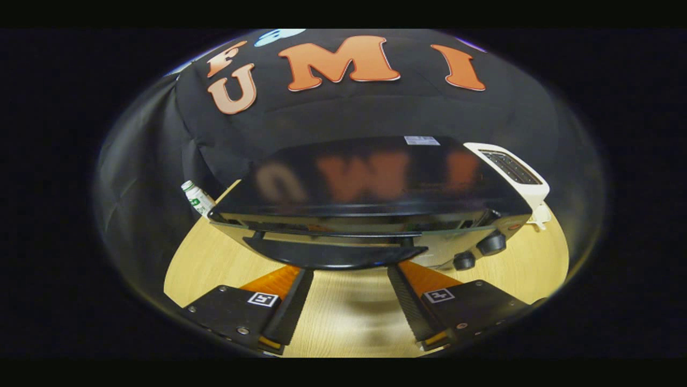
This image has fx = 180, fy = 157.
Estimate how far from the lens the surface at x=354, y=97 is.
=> 494 millimeters
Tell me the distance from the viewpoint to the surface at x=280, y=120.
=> 596 millimeters
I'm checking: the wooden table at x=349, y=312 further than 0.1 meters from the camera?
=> yes
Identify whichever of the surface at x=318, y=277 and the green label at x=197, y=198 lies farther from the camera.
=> the green label at x=197, y=198
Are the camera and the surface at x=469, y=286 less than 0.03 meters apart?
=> no
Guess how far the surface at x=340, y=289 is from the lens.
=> 260 millimeters
